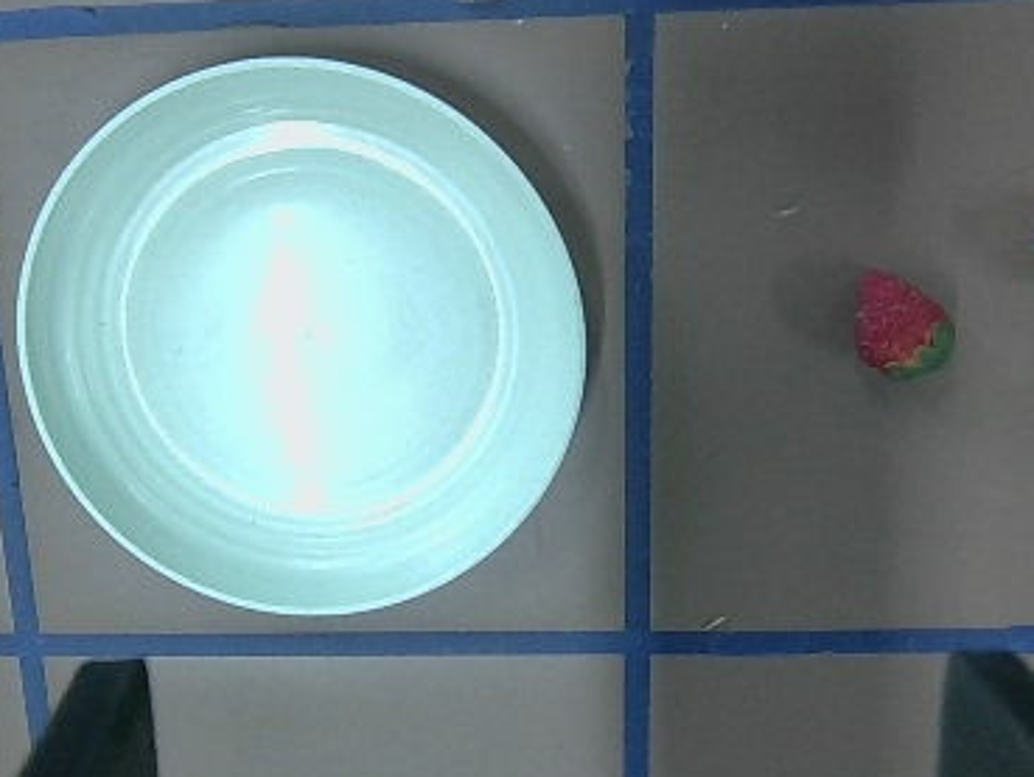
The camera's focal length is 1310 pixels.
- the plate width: 0.20 m
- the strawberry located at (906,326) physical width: 0.03 m
